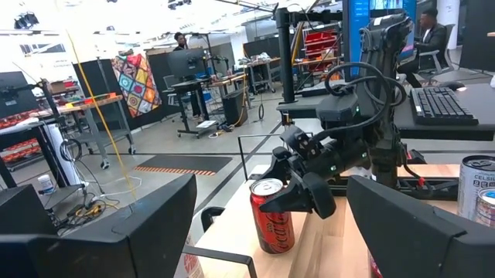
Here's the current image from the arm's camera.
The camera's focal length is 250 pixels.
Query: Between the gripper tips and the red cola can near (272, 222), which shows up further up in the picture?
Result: the gripper tips
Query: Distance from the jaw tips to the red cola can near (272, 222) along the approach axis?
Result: 25.3 centimeters
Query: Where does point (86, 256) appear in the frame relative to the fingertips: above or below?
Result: below
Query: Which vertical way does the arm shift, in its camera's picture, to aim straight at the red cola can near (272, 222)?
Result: down
